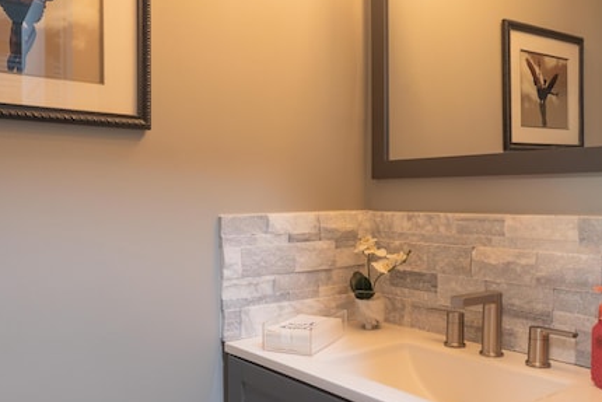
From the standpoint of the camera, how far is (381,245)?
1.85m

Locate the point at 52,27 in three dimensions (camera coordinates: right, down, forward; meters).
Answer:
(-0.59, -0.41, 1.29)

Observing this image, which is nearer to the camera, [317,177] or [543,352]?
[543,352]

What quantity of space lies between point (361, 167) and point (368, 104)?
0.72 feet

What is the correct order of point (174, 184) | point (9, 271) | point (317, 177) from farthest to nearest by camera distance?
point (317, 177) → point (174, 184) → point (9, 271)

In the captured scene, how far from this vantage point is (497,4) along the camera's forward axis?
154cm

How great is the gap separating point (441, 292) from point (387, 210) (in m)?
0.34

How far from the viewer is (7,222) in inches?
48.7

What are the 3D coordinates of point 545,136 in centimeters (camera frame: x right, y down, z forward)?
(63, -17, 144)

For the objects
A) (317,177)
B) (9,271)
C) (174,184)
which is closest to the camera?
(9,271)

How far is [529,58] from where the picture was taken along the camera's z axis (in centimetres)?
147

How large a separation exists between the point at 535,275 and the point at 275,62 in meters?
0.95

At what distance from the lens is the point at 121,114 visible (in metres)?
1.39

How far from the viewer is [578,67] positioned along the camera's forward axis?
1365mm

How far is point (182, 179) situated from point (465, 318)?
901mm

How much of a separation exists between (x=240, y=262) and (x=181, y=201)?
25 centimetres

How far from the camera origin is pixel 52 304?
4.24 ft

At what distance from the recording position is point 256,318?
161 centimetres

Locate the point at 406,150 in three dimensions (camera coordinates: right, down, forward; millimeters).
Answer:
(340, -162, 1792)

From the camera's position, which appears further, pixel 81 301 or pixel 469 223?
pixel 469 223

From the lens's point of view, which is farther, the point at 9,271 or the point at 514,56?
the point at 514,56

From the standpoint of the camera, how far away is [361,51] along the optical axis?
190cm

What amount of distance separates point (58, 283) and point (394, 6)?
132 cm
